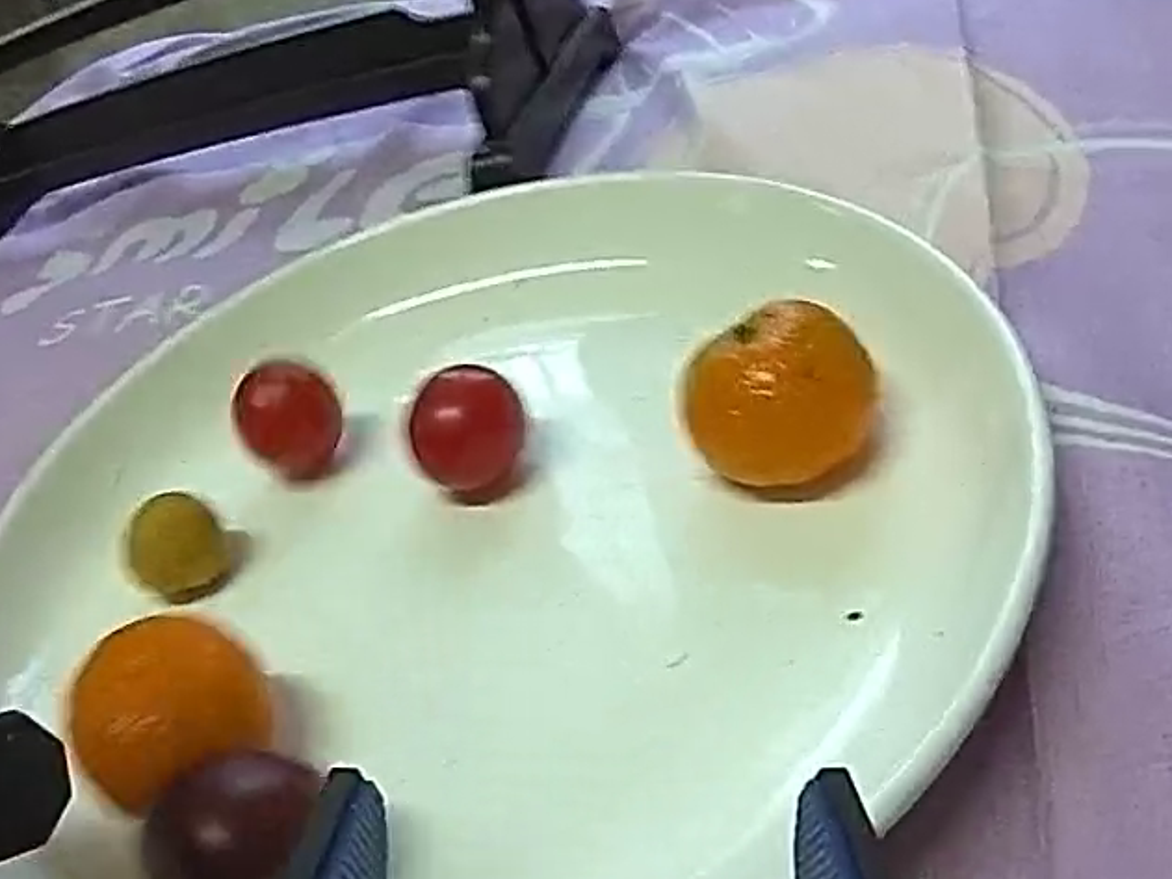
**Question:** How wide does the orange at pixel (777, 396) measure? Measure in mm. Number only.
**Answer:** 42

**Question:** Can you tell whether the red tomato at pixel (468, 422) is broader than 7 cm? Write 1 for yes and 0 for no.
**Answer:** 0

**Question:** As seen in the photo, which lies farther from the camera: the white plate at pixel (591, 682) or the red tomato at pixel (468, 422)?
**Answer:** red tomato

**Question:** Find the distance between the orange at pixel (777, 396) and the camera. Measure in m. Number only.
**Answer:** 0.236

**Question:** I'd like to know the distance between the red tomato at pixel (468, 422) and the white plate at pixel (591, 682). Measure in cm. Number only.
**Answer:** 7.2

